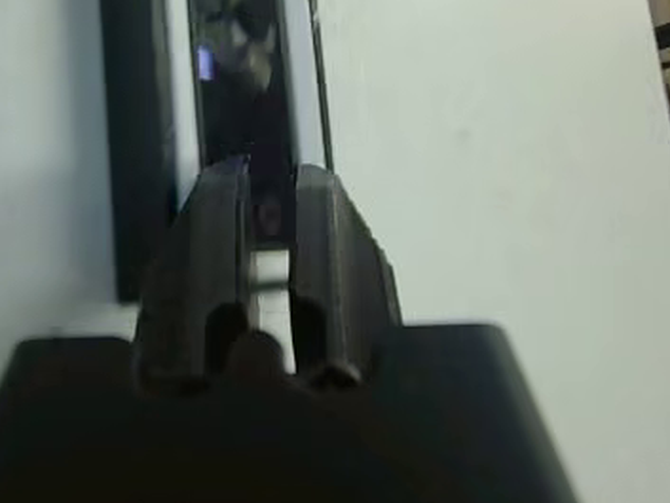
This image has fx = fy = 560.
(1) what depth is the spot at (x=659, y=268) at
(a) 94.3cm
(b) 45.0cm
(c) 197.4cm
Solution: b
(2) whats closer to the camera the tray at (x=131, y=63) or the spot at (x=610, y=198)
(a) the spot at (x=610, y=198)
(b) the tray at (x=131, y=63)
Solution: b
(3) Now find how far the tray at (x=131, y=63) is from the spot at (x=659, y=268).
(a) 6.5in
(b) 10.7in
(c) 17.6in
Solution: c
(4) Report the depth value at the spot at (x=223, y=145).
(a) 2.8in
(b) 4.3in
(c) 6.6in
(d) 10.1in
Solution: b
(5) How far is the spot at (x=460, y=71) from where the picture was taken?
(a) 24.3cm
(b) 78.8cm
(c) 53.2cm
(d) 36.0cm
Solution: a
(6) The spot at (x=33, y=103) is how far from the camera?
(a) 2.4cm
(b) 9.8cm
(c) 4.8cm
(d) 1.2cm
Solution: b
